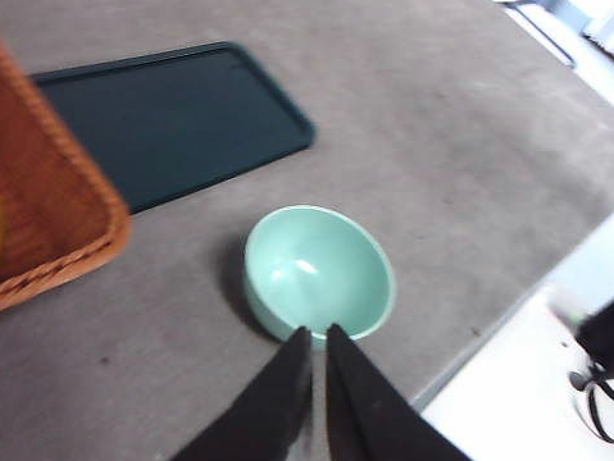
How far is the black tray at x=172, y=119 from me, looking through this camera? approximately 553 mm
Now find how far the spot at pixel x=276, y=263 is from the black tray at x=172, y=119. approximately 180 mm
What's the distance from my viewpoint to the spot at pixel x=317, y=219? approximately 494 mm
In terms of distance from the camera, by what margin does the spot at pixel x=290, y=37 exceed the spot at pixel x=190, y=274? approximately 257 mm
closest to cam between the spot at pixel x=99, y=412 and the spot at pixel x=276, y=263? the spot at pixel x=99, y=412
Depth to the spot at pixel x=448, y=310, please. approximately 541 mm
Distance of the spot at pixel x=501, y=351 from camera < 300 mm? no
